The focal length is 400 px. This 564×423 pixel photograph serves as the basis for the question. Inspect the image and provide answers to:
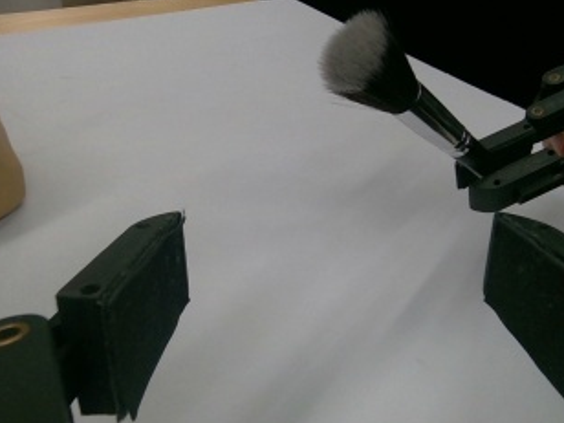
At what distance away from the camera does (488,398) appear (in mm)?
193

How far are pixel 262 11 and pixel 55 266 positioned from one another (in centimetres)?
45.4

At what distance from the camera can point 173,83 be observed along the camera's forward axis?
356 mm

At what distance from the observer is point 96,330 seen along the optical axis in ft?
0.212

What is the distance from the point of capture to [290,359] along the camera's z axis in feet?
0.622

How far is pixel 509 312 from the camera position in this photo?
3.34 inches

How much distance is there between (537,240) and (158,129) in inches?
10.87

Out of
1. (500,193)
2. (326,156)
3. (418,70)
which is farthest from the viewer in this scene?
(418,70)

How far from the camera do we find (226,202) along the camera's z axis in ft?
0.853

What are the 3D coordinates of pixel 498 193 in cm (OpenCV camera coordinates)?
(10.0, -0.8, 17.9)

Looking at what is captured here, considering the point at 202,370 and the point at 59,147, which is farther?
the point at 59,147

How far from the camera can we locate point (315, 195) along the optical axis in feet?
0.922

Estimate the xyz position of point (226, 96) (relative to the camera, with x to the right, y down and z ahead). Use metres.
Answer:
(-0.050, -0.103, 0.357)

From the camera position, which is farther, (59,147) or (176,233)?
(59,147)

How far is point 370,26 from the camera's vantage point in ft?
0.380

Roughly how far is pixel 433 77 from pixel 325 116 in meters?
0.201

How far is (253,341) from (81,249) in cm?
10.4

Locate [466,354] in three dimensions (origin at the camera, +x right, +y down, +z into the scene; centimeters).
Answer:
(9.9, 7.7, 20.9)

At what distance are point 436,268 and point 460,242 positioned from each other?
37 millimetres

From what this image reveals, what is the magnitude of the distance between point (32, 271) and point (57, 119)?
0.136 m

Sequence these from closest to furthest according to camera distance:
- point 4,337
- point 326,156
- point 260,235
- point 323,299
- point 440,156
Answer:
point 4,337 < point 323,299 < point 260,235 < point 326,156 < point 440,156

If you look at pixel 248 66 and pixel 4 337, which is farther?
pixel 248 66

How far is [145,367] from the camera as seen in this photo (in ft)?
0.253
